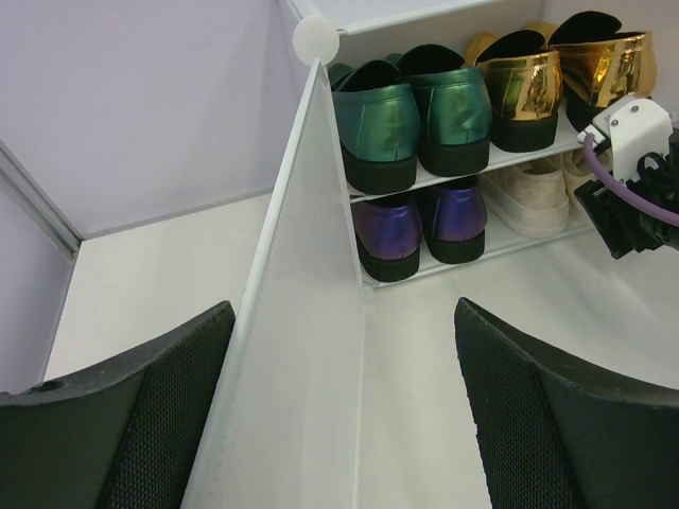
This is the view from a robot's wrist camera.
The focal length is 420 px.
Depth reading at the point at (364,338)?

50.4 cm

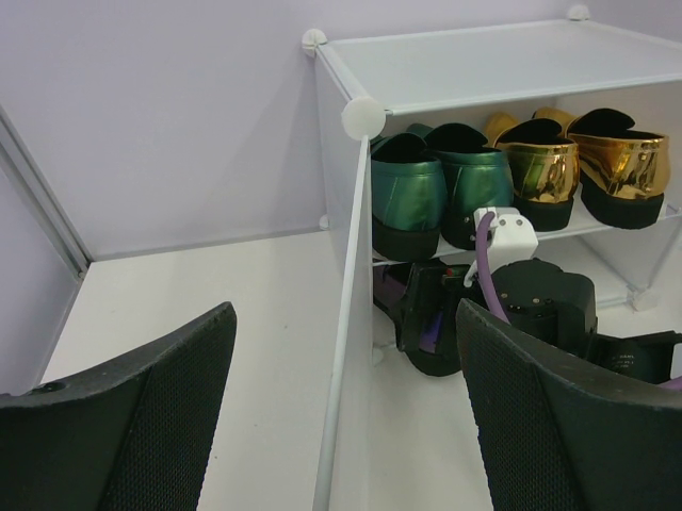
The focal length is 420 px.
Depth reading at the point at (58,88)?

57.4 cm

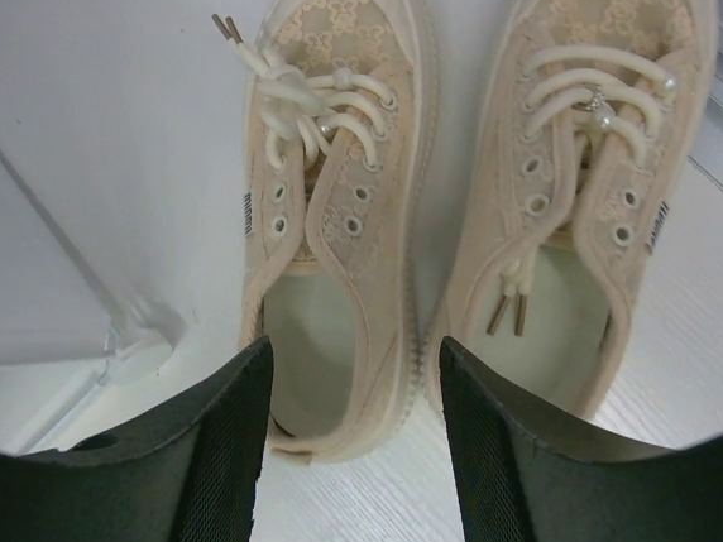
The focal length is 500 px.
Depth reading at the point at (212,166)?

29.2 cm

